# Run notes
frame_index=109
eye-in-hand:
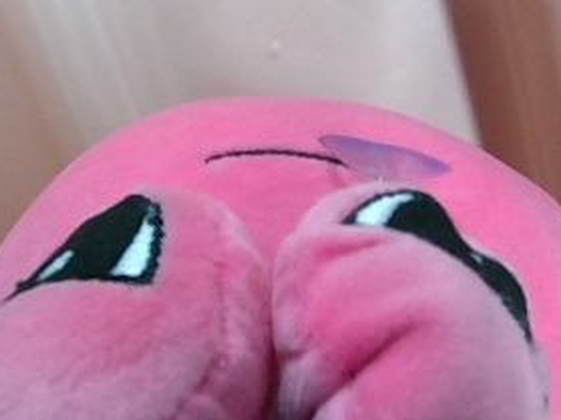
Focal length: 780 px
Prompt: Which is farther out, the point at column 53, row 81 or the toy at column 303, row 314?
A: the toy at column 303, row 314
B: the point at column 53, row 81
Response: B

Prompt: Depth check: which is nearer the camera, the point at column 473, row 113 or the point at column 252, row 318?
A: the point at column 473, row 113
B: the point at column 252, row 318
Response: B

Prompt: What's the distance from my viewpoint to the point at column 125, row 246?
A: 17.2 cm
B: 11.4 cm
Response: B

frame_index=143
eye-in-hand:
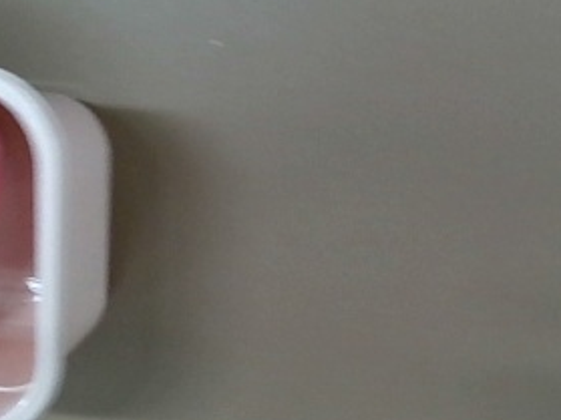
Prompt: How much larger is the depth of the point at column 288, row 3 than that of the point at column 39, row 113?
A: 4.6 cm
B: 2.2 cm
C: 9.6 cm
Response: C

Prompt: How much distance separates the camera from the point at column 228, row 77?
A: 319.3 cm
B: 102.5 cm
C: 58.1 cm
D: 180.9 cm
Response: C

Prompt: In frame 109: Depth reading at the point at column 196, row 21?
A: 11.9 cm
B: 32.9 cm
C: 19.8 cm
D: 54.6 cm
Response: B

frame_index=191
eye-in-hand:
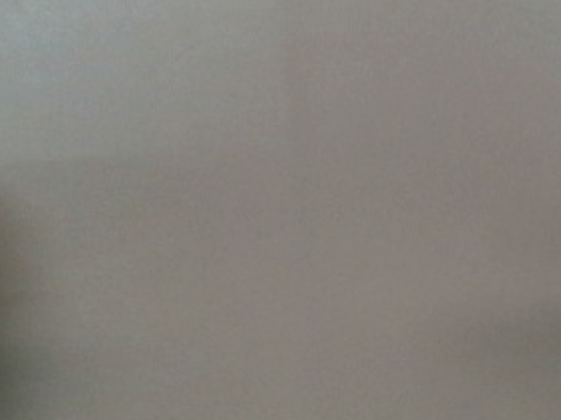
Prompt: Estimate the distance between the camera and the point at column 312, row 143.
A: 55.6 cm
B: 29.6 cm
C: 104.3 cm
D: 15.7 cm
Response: A

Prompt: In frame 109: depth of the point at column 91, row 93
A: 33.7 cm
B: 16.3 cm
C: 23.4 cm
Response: A

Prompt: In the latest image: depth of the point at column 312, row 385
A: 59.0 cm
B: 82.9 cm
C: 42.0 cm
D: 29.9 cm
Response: A

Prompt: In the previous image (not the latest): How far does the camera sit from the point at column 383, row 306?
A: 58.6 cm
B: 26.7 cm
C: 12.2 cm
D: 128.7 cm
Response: A

